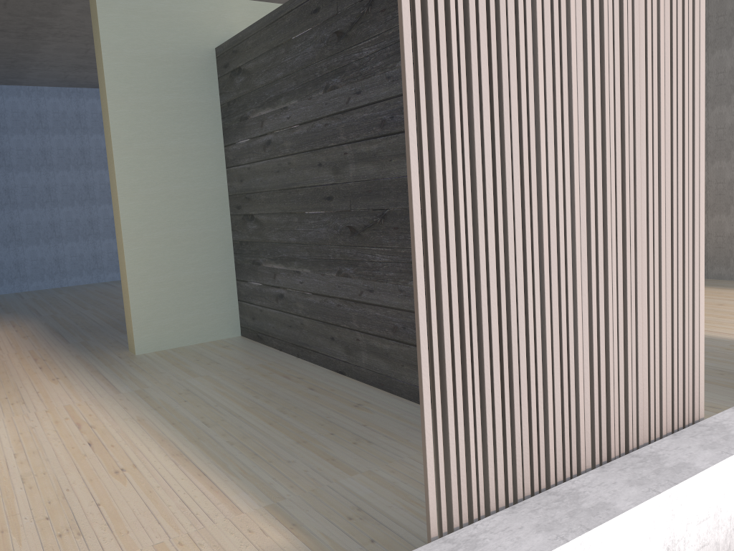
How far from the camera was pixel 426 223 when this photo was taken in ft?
4.41

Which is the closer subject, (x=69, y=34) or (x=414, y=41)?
(x=414, y=41)

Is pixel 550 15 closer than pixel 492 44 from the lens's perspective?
No

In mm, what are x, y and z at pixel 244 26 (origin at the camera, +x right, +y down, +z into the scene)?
(-919, -1861, 4750)

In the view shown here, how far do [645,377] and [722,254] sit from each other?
4.95m

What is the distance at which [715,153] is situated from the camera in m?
5.95

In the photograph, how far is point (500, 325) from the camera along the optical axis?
150 centimetres

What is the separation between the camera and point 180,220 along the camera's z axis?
4591 millimetres

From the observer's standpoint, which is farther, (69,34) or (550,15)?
(69,34)

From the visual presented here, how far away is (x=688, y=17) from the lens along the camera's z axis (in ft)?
5.95

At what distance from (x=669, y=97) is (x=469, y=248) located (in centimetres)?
84

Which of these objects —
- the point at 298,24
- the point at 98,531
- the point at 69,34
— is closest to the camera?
the point at 98,531

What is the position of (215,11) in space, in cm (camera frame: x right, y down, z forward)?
(-110, -192, 463)

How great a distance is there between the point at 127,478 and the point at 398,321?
4.55ft

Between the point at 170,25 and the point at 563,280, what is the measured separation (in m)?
3.85

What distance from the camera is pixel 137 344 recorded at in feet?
14.7

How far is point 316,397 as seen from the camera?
3.26 metres

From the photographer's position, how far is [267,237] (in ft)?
14.1

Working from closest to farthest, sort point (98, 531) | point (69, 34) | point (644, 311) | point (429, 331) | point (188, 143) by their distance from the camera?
point (429, 331)
point (644, 311)
point (98, 531)
point (188, 143)
point (69, 34)

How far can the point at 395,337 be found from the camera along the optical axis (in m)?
3.16

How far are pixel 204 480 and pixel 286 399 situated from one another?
3.02ft

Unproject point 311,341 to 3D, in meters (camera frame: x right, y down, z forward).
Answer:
(-0.34, 0.41, 3.93)

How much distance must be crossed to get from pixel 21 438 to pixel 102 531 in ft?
3.88
